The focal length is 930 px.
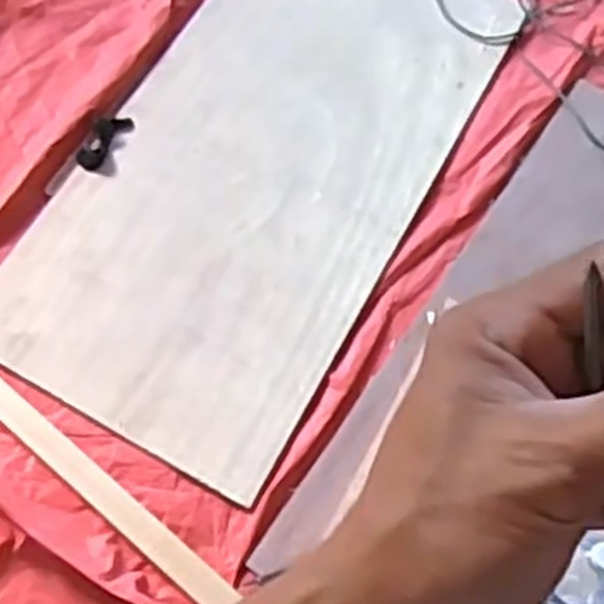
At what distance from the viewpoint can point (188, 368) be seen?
56.90 inches

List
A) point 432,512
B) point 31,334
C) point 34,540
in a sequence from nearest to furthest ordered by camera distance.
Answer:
point 432,512
point 34,540
point 31,334

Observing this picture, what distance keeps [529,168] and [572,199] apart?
8.7 cm

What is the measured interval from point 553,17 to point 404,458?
172.0 centimetres

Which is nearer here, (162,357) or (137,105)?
(162,357)

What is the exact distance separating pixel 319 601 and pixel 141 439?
3.815ft

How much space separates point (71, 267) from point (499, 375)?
1318mm

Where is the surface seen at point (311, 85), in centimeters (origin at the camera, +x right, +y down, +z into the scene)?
(1.6, -39.4, 169.4)

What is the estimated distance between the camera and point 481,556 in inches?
9.40

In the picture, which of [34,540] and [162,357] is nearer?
[34,540]

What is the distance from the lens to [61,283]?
1490 mm

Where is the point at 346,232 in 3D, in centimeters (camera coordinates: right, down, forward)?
(7.1, -11.8, 158.1)

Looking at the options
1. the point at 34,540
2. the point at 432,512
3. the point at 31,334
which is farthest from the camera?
the point at 31,334

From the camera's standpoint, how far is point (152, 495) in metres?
1.355

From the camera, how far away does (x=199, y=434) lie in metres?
1.405

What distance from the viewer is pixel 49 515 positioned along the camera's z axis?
130.5cm

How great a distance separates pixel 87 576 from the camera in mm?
1278

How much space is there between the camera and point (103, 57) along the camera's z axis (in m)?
1.666

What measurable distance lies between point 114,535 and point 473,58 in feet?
3.500

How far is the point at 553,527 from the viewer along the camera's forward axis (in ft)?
0.776

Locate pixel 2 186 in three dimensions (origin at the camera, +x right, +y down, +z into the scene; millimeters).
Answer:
(-517, -198, 1551)

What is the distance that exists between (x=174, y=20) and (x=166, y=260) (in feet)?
1.651
